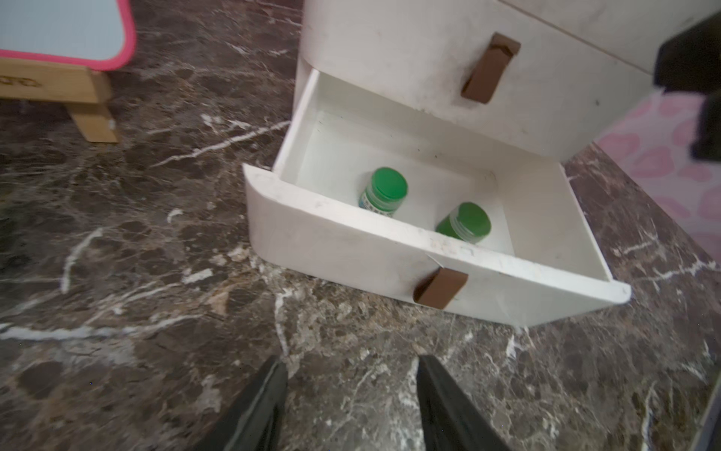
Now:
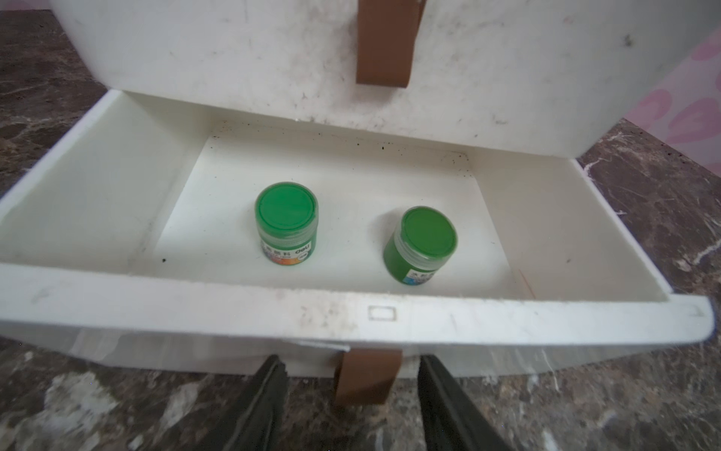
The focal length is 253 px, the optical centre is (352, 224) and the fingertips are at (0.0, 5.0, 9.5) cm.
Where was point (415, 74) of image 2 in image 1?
[492, 98]
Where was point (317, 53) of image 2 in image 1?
[443, 77]
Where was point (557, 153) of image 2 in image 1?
[551, 156]
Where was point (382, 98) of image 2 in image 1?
[467, 106]
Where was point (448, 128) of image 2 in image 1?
[495, 130]
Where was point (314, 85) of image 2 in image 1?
[433, 92]
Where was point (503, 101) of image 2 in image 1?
[529, 120]
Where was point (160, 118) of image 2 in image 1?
[321, 92]
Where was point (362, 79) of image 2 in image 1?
[465, 96]
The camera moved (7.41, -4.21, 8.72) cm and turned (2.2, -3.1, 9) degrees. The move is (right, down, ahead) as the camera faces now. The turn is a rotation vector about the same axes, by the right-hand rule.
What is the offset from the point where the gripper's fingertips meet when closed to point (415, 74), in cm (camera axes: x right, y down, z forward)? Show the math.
Match in image 1: (492, 98)
Lens distortion: small
Without the rotation = (492, 98) rotated by (-2.2, 3.1, -9) degrees = (486, 85)
Shift in x = 486 − 415 = 71 px
Pixels from centre = 486 − 352 = 134 px
Depth = (focal length × move right − pixels from centre × move ahead) / shift = (253 × 7.41 − 134 × 8.72) / 71 = (1874.73 − 1168.48) / 71 = 706.25 / 71 = 9.9 cm
Right of the camera ≈ 2.5 cm
Down from the camera ≈ -5.5 cm
From the fingertips = (right, down, depth) − fingertips = (2.5, -5.5, 9.9) − (0.0, 5.0, 9.5) = (2.5, -10.5, 0.4) cm
If I closed now, would that point be between the fingertips? no
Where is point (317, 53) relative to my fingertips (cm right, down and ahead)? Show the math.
Match in image 1: (443, 77)
Lens distortion: small
Without the rotation = (443, 77) rotated by (-2.2, 3.1, -9) degrees = (433, 74)
Shift in x = 433 − 317 = 116 px
Pixels from centre = 433 − 352 = 81 px
Depth = (focal length × move right − pixels from centre × move ahead) / shift = (253 × 7.41 − 81 × 8.72) / 116 = (1874.73 − 706.32) / 116 = 1168.41 / 116 = 10.1 cm
Right of the camera ≈ -1.4 cm
Down from the camera ≈ -6.4 cm
From the fingertips = (right, down, depth) − fingertips = (-1.4, -6.4, 10.1) − (0.0, 5.0, 9.5) = (-1.4, -11.4, 0.6) cm
If I closed now, would that point be between the fingertips? no
